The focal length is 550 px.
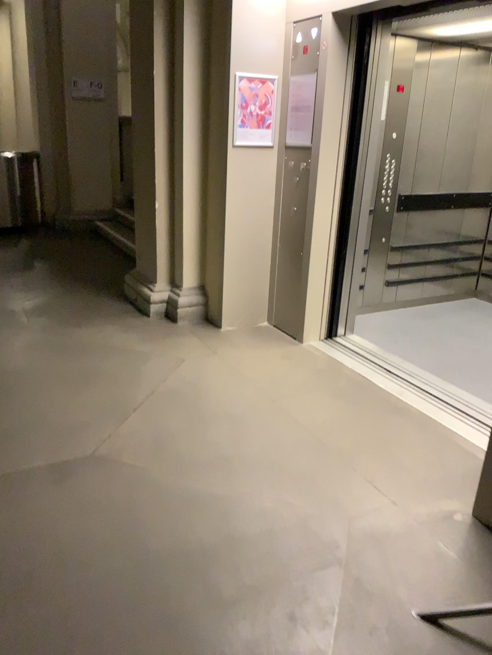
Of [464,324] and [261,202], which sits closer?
[261,202]

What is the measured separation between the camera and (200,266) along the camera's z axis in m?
4.18

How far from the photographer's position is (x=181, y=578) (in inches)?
72.2

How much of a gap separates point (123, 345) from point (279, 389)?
1.18 m

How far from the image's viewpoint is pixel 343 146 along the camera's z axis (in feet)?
11.7

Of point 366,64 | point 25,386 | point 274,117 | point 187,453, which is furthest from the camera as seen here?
point 274,117

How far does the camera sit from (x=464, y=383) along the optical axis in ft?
10.9

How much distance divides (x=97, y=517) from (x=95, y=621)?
488 millimetres

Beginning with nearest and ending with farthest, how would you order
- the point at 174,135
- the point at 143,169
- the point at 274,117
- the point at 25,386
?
1. the point at 25,386
2. the point at 274,117
3. the point at 174,135
4. the point at 143,169

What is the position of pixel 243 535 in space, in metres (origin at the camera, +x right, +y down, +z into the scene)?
(-0.01, 0.80, 2.05)

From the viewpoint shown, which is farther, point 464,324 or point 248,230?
point 464,324

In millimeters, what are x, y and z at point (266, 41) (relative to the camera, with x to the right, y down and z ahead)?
(141, -1830, 3582)

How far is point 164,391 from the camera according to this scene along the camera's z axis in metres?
3.15

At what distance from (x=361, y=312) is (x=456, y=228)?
3.90 ft

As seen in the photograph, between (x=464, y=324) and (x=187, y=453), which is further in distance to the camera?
(x=464, y=324)

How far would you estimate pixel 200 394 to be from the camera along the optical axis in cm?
314

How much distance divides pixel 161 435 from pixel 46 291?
2550mm

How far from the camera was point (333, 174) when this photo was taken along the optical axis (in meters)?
3.59

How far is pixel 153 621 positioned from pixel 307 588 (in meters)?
0.51

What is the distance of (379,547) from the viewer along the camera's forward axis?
2014mm

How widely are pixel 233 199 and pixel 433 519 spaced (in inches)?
101

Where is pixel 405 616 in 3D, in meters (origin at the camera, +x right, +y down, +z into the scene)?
(0.50, 0.93, 1.72)

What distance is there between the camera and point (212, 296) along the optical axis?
416 centimetres
